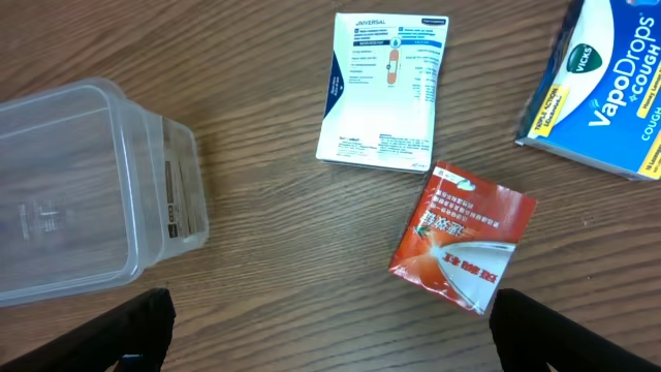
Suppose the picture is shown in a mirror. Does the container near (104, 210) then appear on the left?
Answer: no
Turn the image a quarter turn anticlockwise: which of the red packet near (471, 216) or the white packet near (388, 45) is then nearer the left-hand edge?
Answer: the white packet
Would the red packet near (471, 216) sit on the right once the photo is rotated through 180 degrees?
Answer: no
